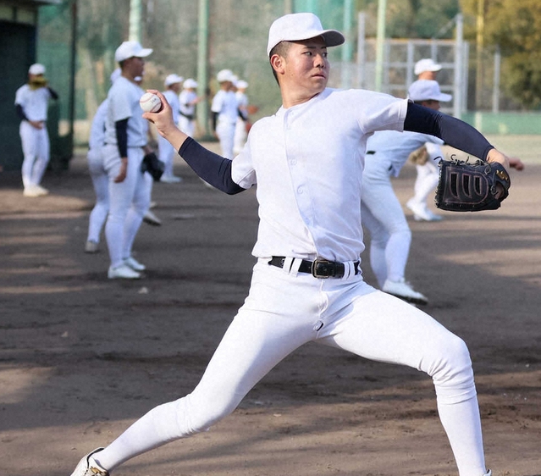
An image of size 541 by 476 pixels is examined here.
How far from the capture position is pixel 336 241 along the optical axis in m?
4.38

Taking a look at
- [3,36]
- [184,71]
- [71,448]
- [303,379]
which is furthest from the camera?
[184,71]

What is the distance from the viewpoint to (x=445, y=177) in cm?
441

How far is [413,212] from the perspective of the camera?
17674mm

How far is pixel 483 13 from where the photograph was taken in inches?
2141

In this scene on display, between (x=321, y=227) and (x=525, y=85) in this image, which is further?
(x=525, y=85)

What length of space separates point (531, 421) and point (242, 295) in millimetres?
4490

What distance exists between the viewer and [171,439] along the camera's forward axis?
4478 millimetres

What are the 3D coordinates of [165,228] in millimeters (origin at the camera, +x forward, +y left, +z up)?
(15561, 1426, 132)

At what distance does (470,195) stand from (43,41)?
79.1 ft

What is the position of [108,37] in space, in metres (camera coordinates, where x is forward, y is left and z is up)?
(46.60, 6.55, 8.11)

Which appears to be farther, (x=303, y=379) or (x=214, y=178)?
(x=303, y=379)

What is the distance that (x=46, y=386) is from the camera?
269 inches

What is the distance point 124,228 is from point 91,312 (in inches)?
68.3

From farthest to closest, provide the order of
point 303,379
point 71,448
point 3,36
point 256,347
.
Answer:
1. point 3,36
2. point 303,379
3. point 71,448
4. point 256,347

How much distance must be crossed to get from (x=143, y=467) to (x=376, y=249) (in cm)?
493

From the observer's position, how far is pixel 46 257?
1261cm

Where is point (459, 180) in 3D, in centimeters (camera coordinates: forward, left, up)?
(436, -72, 22)

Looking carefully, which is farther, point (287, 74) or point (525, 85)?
point (525, 85)

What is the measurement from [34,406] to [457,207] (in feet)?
9.93

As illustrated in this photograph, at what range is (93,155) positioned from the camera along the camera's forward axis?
11456 mm

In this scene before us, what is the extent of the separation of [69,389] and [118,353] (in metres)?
1.05

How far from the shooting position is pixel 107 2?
48866 millimetres
